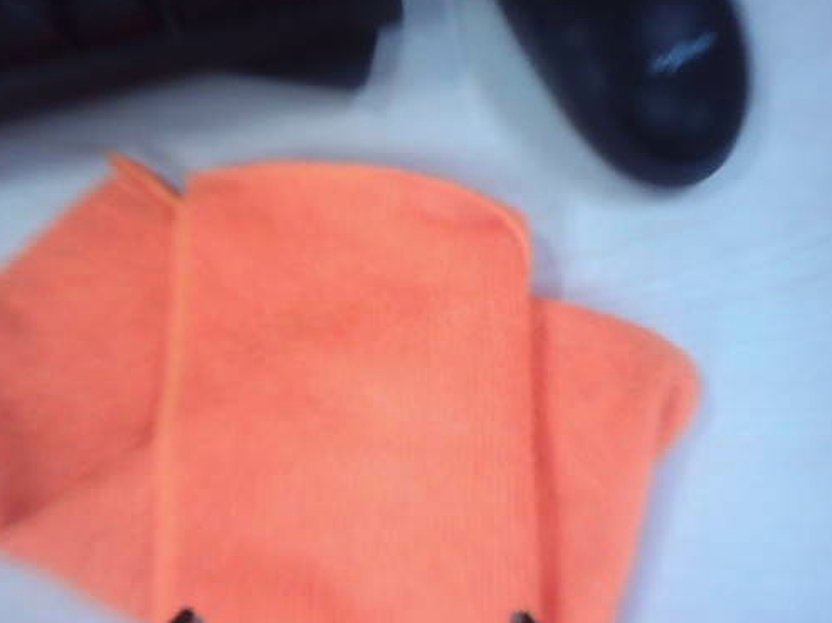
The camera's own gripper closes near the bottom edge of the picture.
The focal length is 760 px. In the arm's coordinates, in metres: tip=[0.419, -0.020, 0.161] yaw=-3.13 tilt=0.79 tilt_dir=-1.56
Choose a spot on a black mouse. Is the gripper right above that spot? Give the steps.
Black mouse: at (617, 7)
Spot straight below the gripper: (386, 579)
Error right in the picture: about 0.062 m
Error up in the picture: about 0.160 m
Picture right, in the arm's axes = (cos(yaw), sin(yaw)) = (cos(-3.13), sin(-3.13)) = (-1.000, -0.012)
Picture up, in the arm's axes = (-sin(yaw), cos(yaw)) = (0.012, -1.000)
Move = error right * picture right + error up * picture up = 0.062 * (-1.000, -0.012) + 0.160 * (0.012, -1.000) = (-0.060, -0.161) m
Target = tip + move = (0.419, -0.020) + (-0.060, -0.161) = (0.359, -0.181) m
Length of the move = sqrt((-0.060)^2 + (-0.161)^2) = 0.172 m
Lined up (within 0.02 m)? 0.172 >= 0.02, so no
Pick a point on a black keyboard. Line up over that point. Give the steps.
Black keyboard: at (12, 10)
Spot straight below the gripper: (386, 579)
Error right in the picture: about -0.106 m
Error up in the picture: about 0.146 m
Picture right, in the arm's axes = (cos(yaw), sin(yaw)) = (cos(-3.13), sin(-3.13)) = (-1.000, -0.012)
Picture up, in the arm's axes = (-sin(yaw), cos(yaw)) = (0.012, -1.000)
Move = error right * picture right + error up * picture up = -0.106 * (-1.000, -0.012) + 0.146 * (0.012, -1.000) = (0.108, -0.145) m
Target = tip + move = (0.419, -0.020) + (0.108, -0.145) = (0.527, -0.165) m
Length of the move = sqrt(0.108^2 + (-0.145)^2) = 0.181 m
Already lined up (within 0.02 m)? 0.181 >= 0.02, so no
